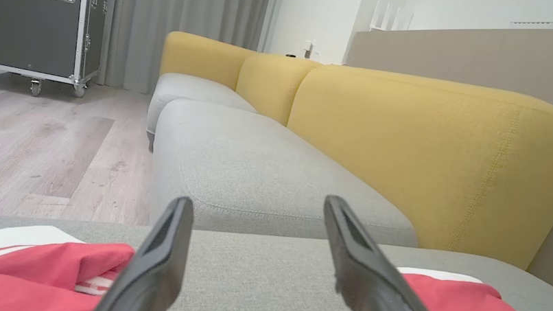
| the spot at pixel (348, 73) distance from viewpoint | 1.4 m. |
| the spot at pixel (208, 72) distance from viewpoint | 2.7 m. |
| the spot at pixel (225, 86) distance from viewpoint | 2.5 m. |
| the spot at pixel (339, 90) distance from viewpoint | 1.3 m. |
| the spot at pixel (468, 81) distance from viewpoint | 1.2 m. |
